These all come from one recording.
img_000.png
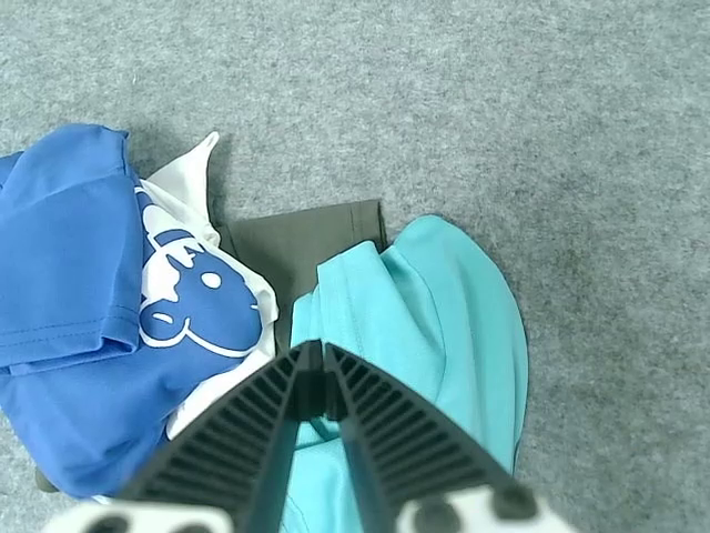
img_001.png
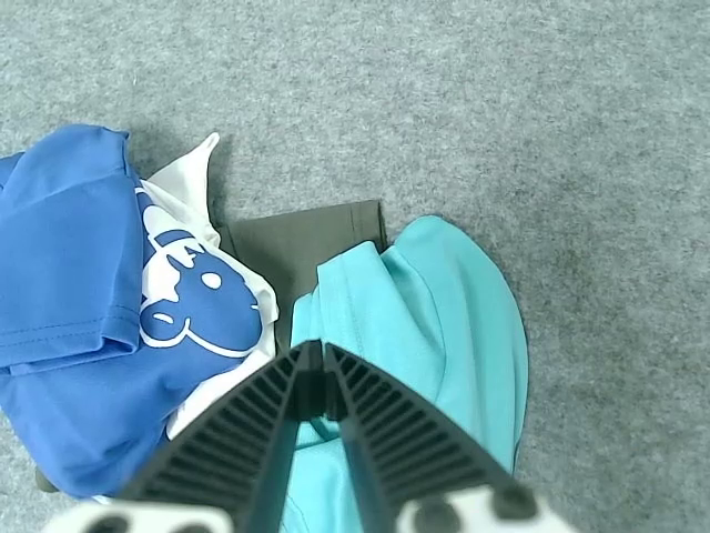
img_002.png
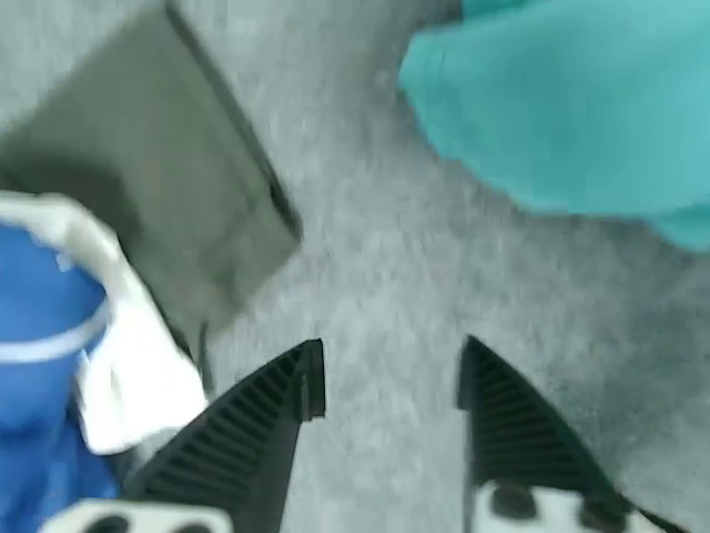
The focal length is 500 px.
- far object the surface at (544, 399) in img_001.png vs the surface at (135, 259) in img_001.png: the surface at (544, 399) in img_001.png
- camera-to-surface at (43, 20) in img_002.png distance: 180 mm
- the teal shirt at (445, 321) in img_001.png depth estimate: 271 mm
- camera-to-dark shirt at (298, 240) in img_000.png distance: 301 mm
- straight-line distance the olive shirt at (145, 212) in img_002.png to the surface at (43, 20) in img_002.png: 75 mm
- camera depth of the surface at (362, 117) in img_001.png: 317 mm
